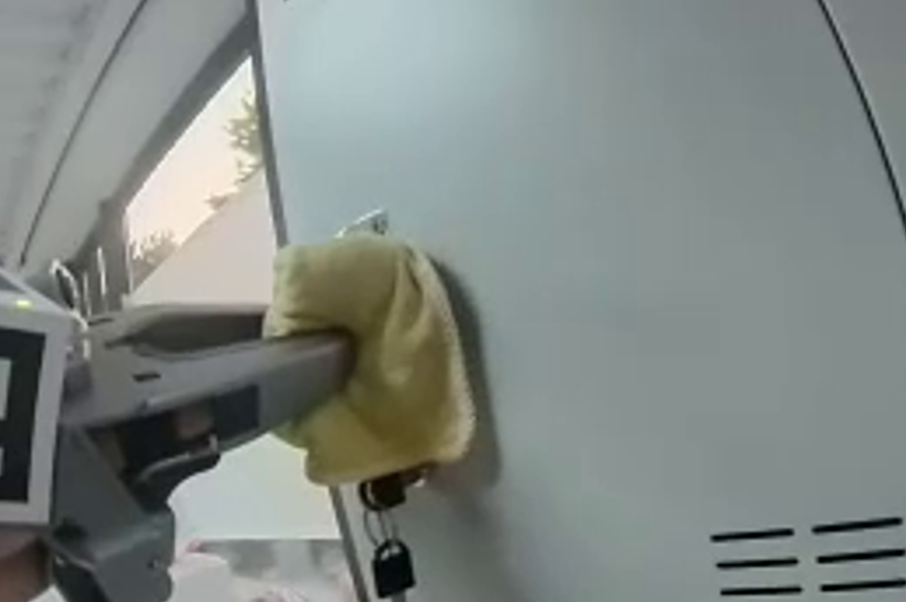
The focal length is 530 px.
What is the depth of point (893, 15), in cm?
12.6
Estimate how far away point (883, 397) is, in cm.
14.5
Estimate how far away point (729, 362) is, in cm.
17.3
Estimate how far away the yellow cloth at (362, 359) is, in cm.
24.1
